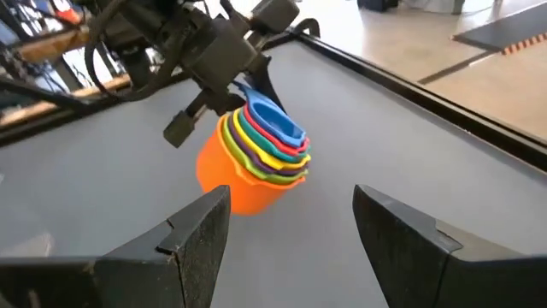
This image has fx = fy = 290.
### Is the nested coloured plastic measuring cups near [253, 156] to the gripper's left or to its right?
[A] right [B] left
[B]

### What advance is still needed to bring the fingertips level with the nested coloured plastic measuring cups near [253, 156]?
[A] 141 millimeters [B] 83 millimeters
[B]

